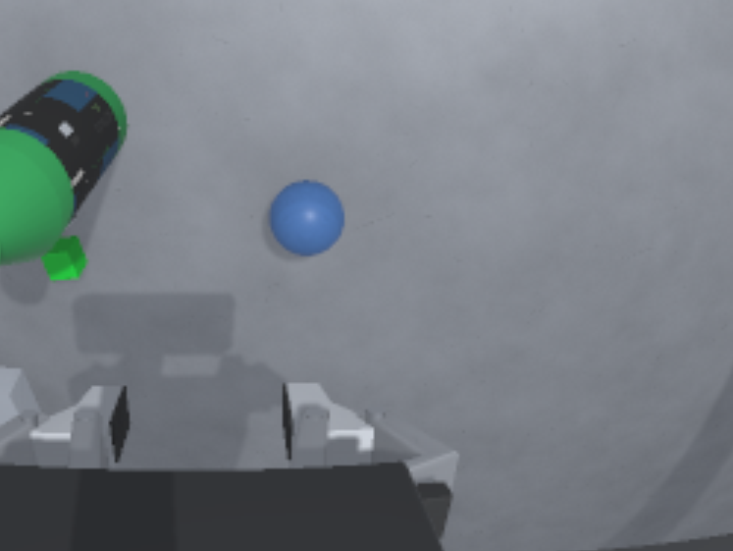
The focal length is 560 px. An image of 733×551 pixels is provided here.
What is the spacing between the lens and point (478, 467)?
1.551 ft

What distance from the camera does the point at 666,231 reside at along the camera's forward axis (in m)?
0.335

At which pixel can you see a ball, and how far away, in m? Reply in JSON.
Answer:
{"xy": [307, 219], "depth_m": 0.271}

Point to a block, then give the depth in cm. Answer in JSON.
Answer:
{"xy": [1, 393], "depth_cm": 35.1}

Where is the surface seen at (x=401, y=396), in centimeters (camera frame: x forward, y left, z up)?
(40.8, -2.8, -8.9)

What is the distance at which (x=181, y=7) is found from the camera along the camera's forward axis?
236 mm

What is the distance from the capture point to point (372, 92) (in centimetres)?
27.2

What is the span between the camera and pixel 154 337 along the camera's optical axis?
1.182 feet

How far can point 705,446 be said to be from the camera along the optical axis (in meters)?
0.493

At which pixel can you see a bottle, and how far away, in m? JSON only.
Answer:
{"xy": [22, 181], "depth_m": 0.175}

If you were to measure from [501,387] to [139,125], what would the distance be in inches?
12.17

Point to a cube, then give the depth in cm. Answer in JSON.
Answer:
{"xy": [66, 260], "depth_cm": 29.3}

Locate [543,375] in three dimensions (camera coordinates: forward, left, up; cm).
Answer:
(40.6, -13.6, -7.3)

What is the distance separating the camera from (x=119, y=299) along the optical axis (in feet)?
1.110

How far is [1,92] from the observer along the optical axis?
246 mm
